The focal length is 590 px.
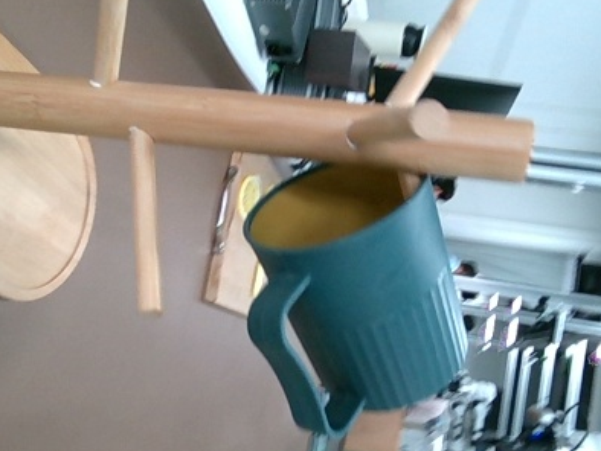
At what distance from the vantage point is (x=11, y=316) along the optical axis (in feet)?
1.262

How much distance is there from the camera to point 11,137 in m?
0.358

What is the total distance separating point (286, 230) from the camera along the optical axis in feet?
0.861

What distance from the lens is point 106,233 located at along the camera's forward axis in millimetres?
496

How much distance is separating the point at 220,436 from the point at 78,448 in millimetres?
451

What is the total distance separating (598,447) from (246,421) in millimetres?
754

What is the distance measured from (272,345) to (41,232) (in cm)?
23.5

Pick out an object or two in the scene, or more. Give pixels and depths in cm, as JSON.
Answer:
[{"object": "cup", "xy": [374, 302], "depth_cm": 23.4}]

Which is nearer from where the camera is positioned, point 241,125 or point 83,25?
point 241,125

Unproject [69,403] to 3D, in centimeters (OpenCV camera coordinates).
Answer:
(-18.8, 14.4, 46.4)

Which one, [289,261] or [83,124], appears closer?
[289,261]

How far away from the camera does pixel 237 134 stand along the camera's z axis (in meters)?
0.239

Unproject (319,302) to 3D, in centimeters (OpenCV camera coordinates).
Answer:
(0.8, 3.2, 24.0)

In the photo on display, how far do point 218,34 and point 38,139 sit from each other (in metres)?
0.355

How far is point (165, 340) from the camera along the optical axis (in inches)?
25.44

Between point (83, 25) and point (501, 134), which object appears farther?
point (83, 25)

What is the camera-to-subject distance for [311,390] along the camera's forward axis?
9.44 inches

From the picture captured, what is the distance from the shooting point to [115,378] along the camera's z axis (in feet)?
1.762
